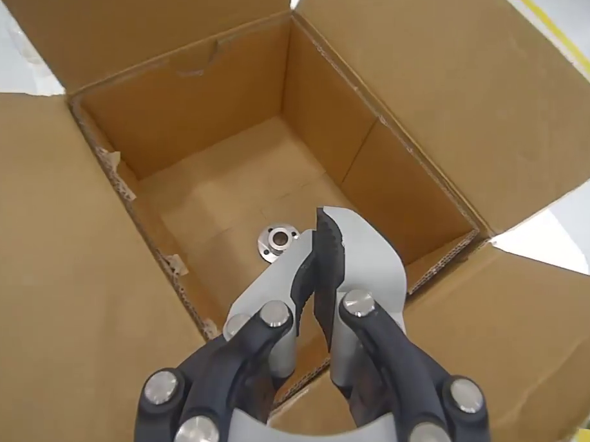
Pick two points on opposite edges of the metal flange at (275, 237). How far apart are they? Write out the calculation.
True size ≈ 5.2 cm
Opposite edges: (259, 254), (288, 225)
Size in the image = √((288 − 259)² + (254 − 225)²) = 41 px
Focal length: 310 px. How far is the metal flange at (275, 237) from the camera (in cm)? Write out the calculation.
Depth = focal length × true size ÷ size in the image = 310 × 5.2 ÷ 41 = 39.3 cm
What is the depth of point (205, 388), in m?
0.067
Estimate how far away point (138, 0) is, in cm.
21.4
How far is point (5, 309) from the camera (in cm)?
15.6
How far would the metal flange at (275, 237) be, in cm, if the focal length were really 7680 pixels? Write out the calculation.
Depth = focal length × true size ÷ size in the image = 7680 × 5.2 ÷ 41 = 974.0 cm
